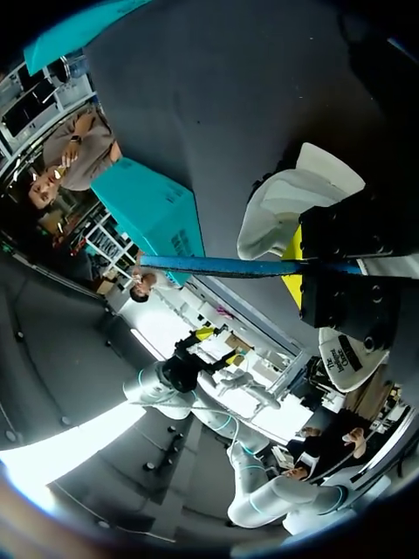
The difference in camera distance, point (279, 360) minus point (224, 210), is 333.7 centimeters.
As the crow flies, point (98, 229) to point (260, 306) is 332.0 centimeters.
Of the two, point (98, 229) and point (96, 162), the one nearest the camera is point (96, 162).
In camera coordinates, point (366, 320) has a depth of 4.9 centimeters.
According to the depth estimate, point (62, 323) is 294.8 centimeters from the camera.
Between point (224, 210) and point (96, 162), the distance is 100.3 centimeters.
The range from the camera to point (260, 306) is 68.0 centimeters.
